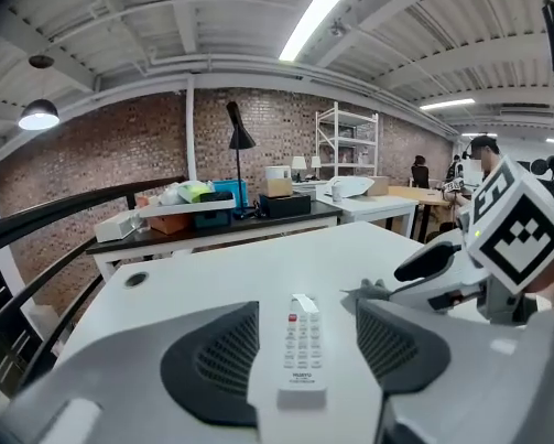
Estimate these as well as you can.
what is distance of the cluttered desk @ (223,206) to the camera About 629 mm.
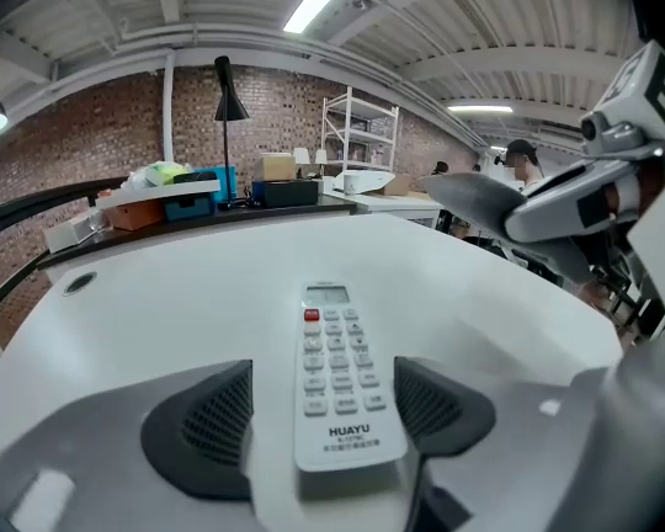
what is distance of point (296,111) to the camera About 2155 mm.
